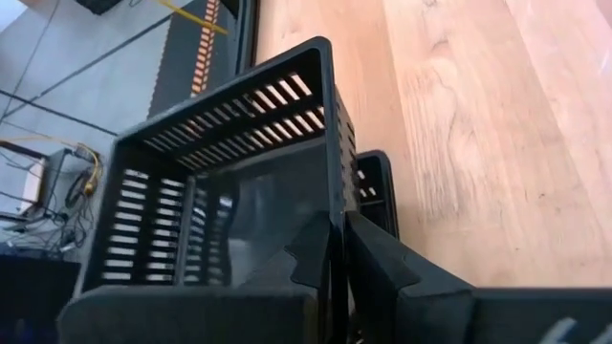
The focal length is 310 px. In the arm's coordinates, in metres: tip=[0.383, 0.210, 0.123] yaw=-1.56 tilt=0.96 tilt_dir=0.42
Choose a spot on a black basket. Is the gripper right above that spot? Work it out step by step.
Black basket: pixel (229, 182)
Where the gripper would land: (417, 280)
Error right in the image ≈ -0.092 m
Error up in the image ≈ 0.058 m
Image right, in the arm's axes = (cos(yaw), sin(yaw)) = (cos(-1.56), sin(-1.56)) = (0.011, -1.000)
Image up, in the arm's axes = (-sin(yaw), cos(yaw)) = (1.000, 0.011)
Move = error right × image right + error up × image up = -0.092 × (0.011, -1.000) + 0.058 × (1.000, 0.011) = (0.057, 0.093) m
New position = tip + move = (0.383, 0.210) + (0.057, 0.093) = (0.440, 0.303) m
Distance to move = √(0.057² + 0.093²) = 0.109 m
Lined up (within 0.02 m)? 0.109 ≥ 0.02, so no
